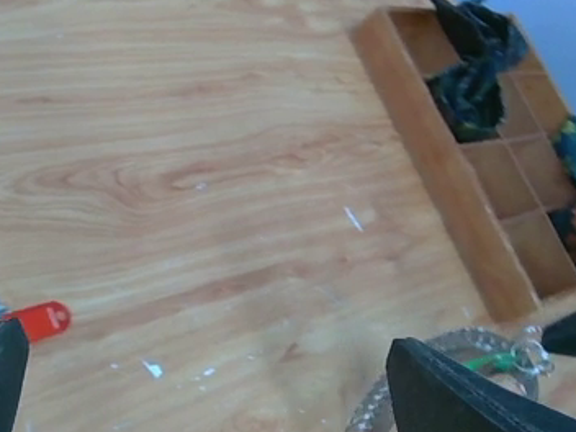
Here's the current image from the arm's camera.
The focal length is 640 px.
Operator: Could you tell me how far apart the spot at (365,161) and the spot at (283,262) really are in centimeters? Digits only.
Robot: 17.0
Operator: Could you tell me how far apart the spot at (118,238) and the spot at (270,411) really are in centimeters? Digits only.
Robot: 16.7
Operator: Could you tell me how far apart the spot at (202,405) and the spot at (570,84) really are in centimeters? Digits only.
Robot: 68.6
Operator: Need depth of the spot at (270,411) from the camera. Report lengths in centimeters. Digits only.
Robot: 45.7
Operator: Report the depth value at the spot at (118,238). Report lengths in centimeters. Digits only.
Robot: 44.9
